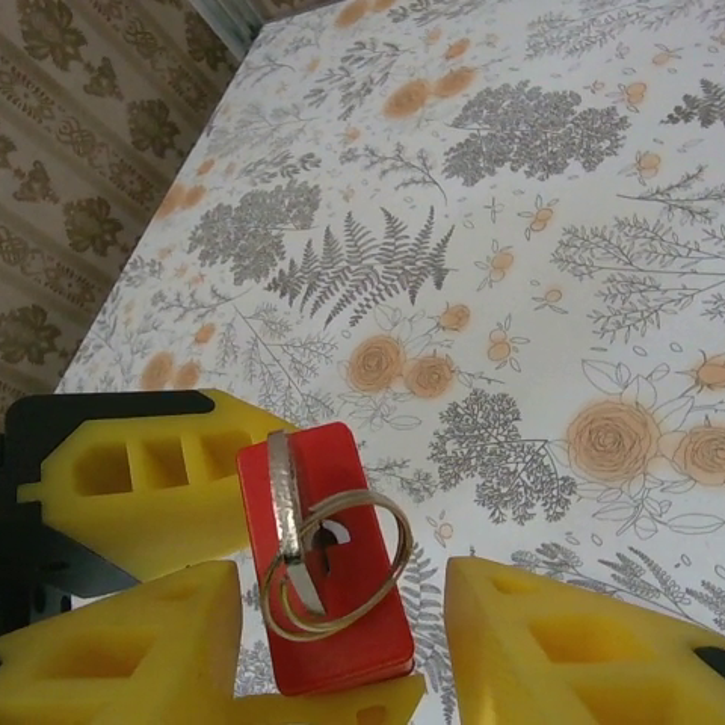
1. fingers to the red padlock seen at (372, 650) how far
0.5 inches
